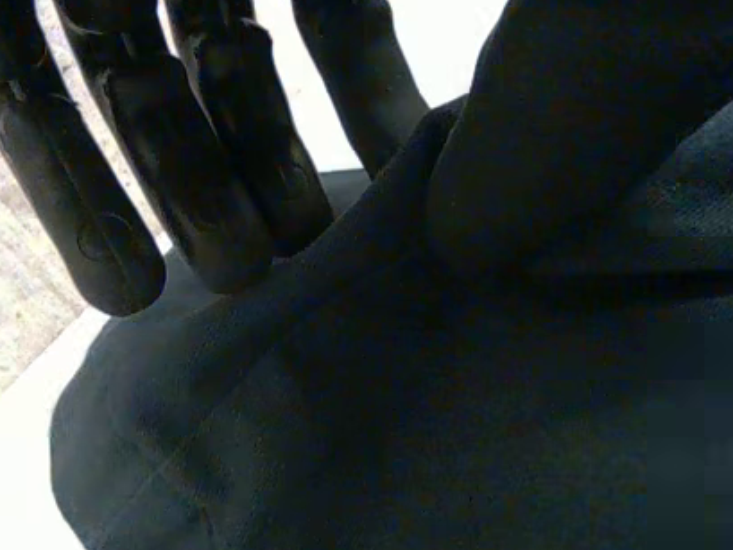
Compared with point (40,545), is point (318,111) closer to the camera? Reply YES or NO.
NO
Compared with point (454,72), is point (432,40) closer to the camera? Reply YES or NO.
NO
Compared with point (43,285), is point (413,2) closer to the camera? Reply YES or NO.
NO
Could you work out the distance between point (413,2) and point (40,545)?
Approximately 68.7 centimetres
